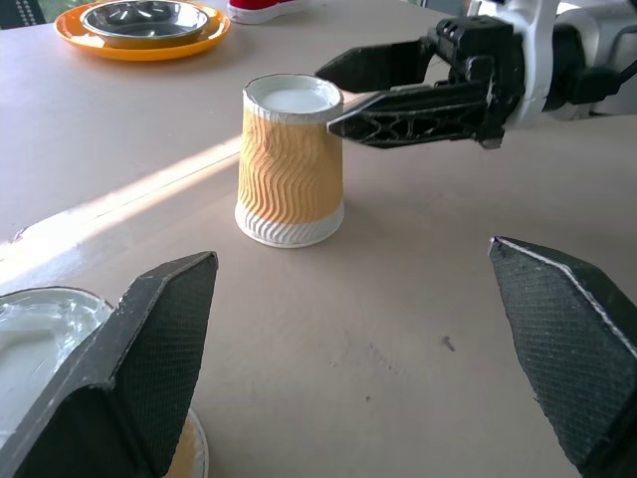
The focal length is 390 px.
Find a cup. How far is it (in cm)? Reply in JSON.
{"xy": [291, 164], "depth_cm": 22.5}
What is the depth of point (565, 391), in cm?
7.0
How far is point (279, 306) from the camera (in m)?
0.220
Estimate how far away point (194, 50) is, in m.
0.469
